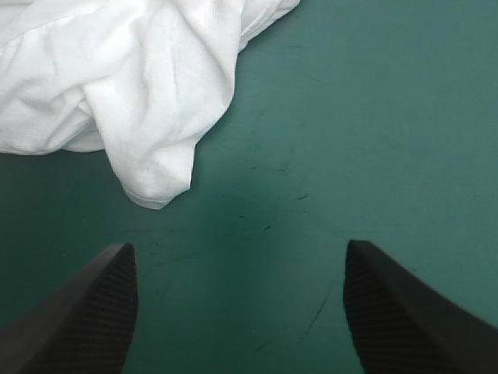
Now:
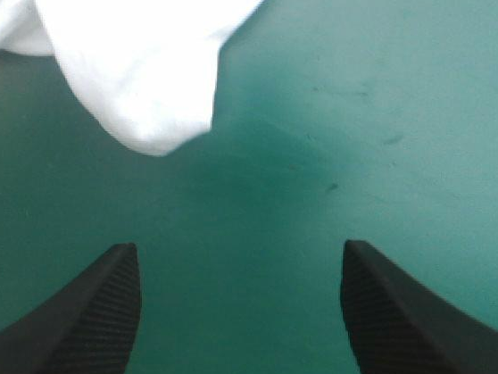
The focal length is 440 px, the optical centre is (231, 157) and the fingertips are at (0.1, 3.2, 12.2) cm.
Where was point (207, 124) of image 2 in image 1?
[188, 184]
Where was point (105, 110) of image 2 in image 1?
[130, 178]
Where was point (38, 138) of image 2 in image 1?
[78, 203]
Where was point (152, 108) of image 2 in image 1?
[156, 176]
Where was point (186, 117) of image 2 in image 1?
[176, 180]
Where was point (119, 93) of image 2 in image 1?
[138, 168]
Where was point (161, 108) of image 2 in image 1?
[161, 176]
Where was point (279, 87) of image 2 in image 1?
[232, 167]
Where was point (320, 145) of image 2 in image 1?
[259, 202]
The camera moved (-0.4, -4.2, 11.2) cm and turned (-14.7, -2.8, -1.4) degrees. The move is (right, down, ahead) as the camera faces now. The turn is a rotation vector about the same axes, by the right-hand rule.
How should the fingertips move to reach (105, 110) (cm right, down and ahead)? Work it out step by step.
In image 1: (130, 178)
Lens distortion: small
With the camera's turn undone = (130, 178) rotated by (14.7, 2.8, 1.4) degrees = (151, 62)
Parallax in y = 62 - 110 = -48 px
Pixels from centre = 62 - 157 = -95 px
Depth = (focal length * move down - pixels from centre * move ahead) / parallax = (440 * (-4.2) - (-95) * 11.2) / (-48) = (-1848 - (-1064)) / (-48) = -784 / (-48) = 16.3 cm
Right of the camera = (x - centre x) * depth / focal length = (105 - 231) * 16.3 / 440 = -4.7 cm
Down from the camera = (y - centre y) * depth / focal length = (110 - 157) * 16.3 / 440 = -1.7 cm
Offset = (right, down, depth) - fingertips = (-4.7, -1.7, 16.3) - (0.1, 3.2, 12.2) = (-4.8, -4.9, 4.1) cm
Would closing now pinch that exact spot? no
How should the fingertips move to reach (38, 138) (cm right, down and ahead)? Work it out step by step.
In image 1: (78, 203)
Lens distortion: small
With the camera's turn undone = (78, 203) rotated by (14.7, 2.8, 1.4) degrees = (101, 86)
Parallax in x = 101 - 38 = 63 px
Pixels from centre = 101 - 231 = -130 px
Depth = (focal length * move right - pixels from centre * move ahead) / parallax = (440 * (-0.4) - (-130) * 11.2) / 63 = (-176 - (-1456)) / 63 = 1280 / 63 = 20.3 cm
Right of the camera = (x - centre x) * depth / focal length = (38 - 231) * 20.3 / 440 = -8.9 cm
Down from the camera = (y - centre y) * depth / focal length = (138 - 157) * 20.3 / 440 = -0.9 cm
Offset = (right, down, depth) - fingertips = (-8.9, -0.9, 20.3) - (0.1, 3.2, 12.2) = (-9.0, -4.1, 8.1) cm
Would closing now pinch that exact spot? no
